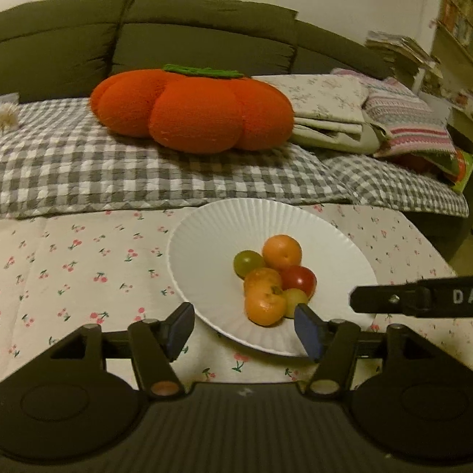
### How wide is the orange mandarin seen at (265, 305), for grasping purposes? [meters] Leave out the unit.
0.035

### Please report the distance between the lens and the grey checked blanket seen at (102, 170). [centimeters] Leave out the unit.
31.4

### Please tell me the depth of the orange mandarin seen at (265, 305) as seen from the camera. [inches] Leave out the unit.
8.2

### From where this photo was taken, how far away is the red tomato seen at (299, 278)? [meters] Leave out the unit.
0.256

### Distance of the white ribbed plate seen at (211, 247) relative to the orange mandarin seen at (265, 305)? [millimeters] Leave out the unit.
99

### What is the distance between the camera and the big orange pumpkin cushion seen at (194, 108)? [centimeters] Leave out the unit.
31.7

